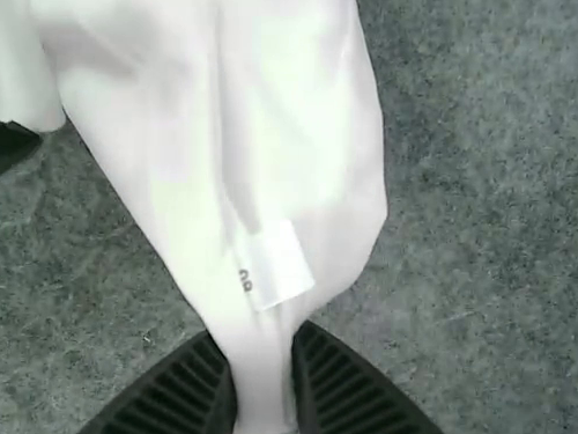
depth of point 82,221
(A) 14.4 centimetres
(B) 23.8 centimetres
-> B
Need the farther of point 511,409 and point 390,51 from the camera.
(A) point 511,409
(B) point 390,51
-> A
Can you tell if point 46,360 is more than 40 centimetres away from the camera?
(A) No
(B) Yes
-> A
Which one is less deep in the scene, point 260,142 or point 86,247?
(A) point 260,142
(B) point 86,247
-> A
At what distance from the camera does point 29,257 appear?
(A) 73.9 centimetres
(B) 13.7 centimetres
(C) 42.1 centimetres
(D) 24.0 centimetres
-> D
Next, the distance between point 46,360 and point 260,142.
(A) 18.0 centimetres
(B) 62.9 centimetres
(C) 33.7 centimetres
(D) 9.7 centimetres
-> A
